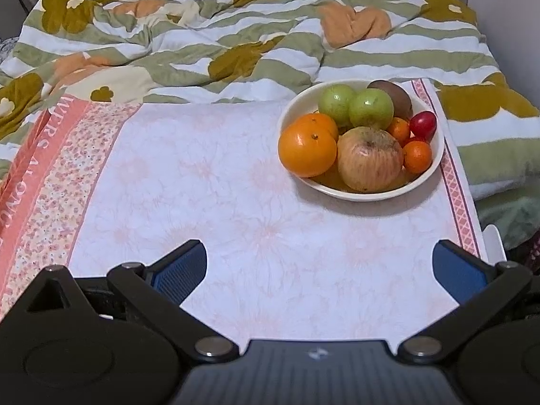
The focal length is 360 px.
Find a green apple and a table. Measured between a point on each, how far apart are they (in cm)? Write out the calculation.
Green apple: pixel (372, 108), depth ~ 38.9 cm
Table: pixel (227, 181), depth ~ 41.6 cm
Offset in the image plane ~ 18.8 cm
Depth offset = 41.6 - 38.9 = 2.7 cm
Straight-line distance = sqrt(offset in the image plane**2 + depth offset**2) = sqrt(18.8**2 + 2.7**2) = 19.0 cm
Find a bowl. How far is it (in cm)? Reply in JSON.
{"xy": [437, 157], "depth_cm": 38.6}
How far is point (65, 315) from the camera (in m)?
0.06
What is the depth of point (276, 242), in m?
0.36
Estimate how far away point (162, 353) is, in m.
0.05
